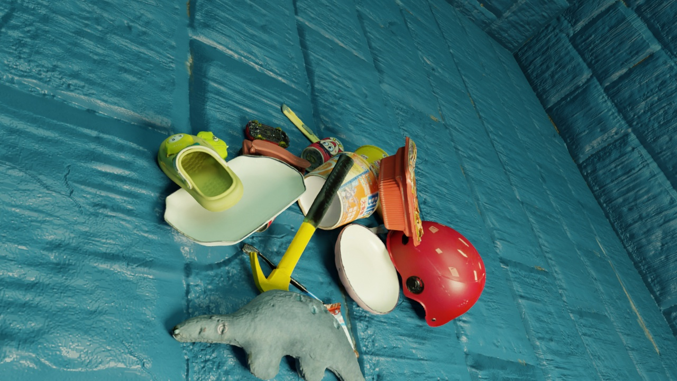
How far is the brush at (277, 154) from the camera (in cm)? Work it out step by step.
Opposite edges: (242, 143), (310, 165)
Real size parallel to the image plane ≈ 14.4 cm
Size in pixels = √((310 - 242)² + (165 - 143)²) = 71 px
Focal length ≈ 490 px
Depth = focal length · real size / size in pixels = 490 · 14.4 / 71 = 99.4 cm
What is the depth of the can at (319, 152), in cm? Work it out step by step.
Opposite edges: (306, 170), (343, 147)
Real size parallel to the image plane ≈ 10.0 cm
Size in pixels = √((343 - 306)² + (170 - 147)²) = 44 px
Depth = focal length · real size / size in pixels = 490 · 10.0 / 44 = 111.4 cm
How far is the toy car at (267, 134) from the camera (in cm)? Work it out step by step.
Opposite edges: (245, 128), (288, 138)
Real size parallel to the image plane ≈ 9.6 cm
Size in pixels = √((288 - 245)² + (138 - 128)²) = 44 px
Depth = focal length · real size / size in pixels = 490 · 9.6 / 44 = 106.9 cm
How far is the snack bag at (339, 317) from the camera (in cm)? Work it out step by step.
Opposite edges: (325, 304), (358, 357)
Real size parallel to the image plane ≈ 11.2 cm
Size in pixels = √((358 - 325)² + (357 - 304)²) = 62 px
Depth = focal length · real size / size in pixels = 490 · 11.2 / 62 = 88.5 cm
